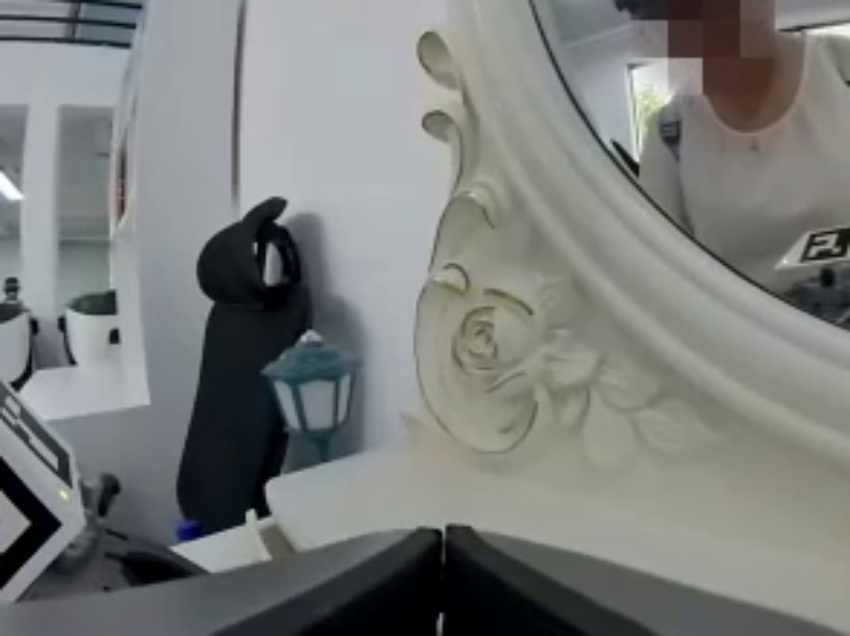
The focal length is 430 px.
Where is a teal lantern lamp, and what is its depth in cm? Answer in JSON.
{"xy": [313, 377], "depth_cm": 33.6}
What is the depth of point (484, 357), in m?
0.27
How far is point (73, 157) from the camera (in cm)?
236.7
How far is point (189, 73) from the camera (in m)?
0.93
